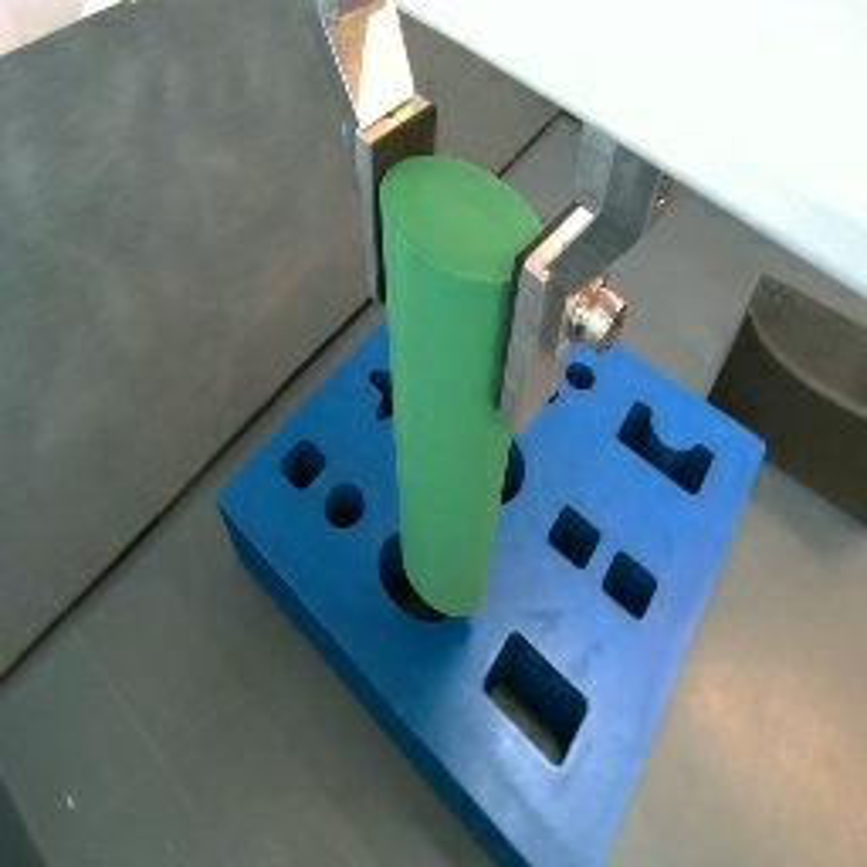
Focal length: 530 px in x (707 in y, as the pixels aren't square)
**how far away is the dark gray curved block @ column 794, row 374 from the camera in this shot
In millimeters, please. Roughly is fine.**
Approximately 330 mm.

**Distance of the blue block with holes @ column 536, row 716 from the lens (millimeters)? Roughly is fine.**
Approximately 284 mm.

